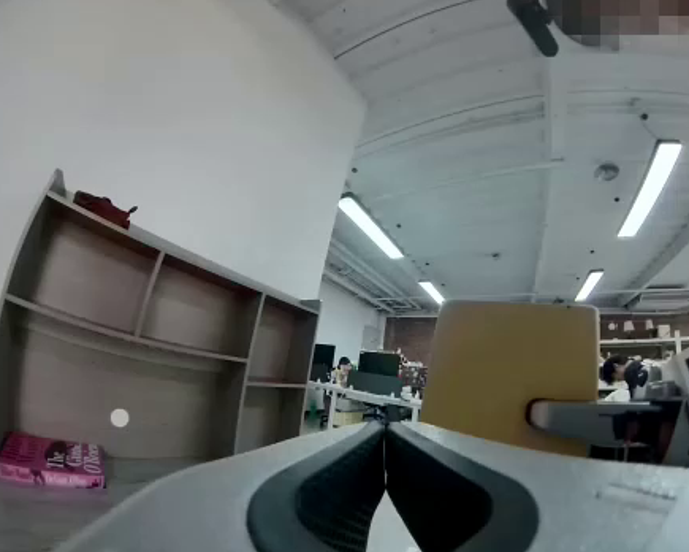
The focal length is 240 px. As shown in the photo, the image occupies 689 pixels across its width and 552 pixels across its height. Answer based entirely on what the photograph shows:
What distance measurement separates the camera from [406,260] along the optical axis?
3.877 m

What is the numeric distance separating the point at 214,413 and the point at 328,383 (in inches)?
117.51

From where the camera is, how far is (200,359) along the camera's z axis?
0.665 meters

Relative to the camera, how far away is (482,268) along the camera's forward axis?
3626 mm

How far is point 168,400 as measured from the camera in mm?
576

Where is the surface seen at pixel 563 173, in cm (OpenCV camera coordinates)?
(195.8, -103.7, 161.1)

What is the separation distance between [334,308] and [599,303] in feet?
18.943

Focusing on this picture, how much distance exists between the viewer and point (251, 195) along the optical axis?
890 mm

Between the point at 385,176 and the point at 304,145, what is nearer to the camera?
the point at 304,145

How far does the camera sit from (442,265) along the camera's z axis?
3831 mm

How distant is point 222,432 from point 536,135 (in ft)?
8.710

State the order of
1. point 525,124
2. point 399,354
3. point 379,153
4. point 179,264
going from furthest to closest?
1. point 399,354
2. point 379,153
3. point 525,124
4. point 179,264

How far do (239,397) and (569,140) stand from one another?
268.0 cm

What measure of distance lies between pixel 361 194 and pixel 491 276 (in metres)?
2.851

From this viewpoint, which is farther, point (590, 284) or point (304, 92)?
point (590, 284)

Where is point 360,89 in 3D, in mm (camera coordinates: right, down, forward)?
(70, -1364, 1553)

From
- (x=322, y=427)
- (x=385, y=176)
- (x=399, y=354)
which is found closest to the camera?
(x=385, y=176)

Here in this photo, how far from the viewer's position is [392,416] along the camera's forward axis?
9.378 feet

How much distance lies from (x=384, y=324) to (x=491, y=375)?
18.601 ft

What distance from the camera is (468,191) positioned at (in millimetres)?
2253

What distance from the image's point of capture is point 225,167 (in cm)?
81.2

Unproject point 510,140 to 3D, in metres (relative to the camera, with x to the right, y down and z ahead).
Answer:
(1.312, -1.177, 1.580)

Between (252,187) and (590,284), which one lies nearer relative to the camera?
(252,187)
